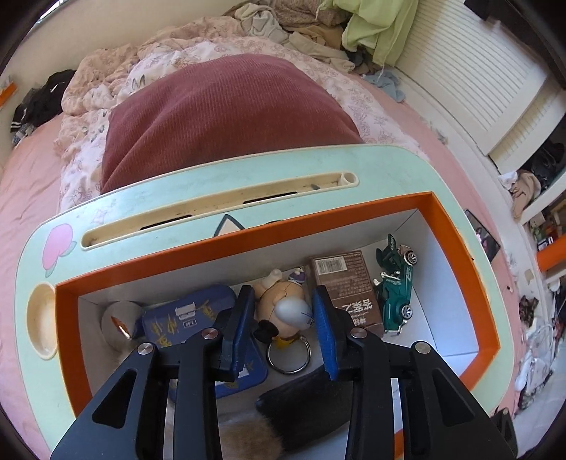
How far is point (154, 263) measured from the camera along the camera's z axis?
87 millimetres

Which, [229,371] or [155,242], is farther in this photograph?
[155,242]

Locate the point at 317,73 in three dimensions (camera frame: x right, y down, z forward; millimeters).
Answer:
(111, -496, 518)

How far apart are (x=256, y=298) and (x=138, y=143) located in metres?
0.20

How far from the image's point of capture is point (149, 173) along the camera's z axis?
0.18 m

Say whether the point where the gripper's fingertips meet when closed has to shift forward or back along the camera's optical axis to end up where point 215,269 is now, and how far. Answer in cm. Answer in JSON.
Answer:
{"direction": "back", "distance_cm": 2.0}

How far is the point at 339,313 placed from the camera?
0.09 meters

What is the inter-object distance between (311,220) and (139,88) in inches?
17.45

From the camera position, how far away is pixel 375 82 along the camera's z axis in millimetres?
682

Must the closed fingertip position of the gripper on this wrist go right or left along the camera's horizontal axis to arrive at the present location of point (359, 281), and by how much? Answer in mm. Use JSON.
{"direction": "right", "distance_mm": 52}

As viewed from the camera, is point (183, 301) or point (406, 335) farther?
point (406, 335)

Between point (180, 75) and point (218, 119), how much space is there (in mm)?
120

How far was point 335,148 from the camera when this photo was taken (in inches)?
8.88

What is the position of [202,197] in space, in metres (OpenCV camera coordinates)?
(-0.066, -0.033, 0.171)

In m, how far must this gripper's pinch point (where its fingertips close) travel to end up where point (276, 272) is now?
0.01

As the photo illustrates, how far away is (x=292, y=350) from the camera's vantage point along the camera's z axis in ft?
0.42

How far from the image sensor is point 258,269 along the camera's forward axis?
128 mm

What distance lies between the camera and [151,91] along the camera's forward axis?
0.690 ft

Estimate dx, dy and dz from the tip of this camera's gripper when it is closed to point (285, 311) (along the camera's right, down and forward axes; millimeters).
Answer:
(2, 5, -20)

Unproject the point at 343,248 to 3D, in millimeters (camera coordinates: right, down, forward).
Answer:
(43, 8, 146)

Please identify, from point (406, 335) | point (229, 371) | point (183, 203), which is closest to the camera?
point (229, 371)

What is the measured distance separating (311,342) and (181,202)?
0.15m

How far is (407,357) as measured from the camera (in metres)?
0.06

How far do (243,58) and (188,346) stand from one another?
1.048 feet

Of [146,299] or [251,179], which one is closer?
[146,299]

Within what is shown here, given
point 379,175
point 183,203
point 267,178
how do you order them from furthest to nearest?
point 379,175
point 267,178
point 183,203

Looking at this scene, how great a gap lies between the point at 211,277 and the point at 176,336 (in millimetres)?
43
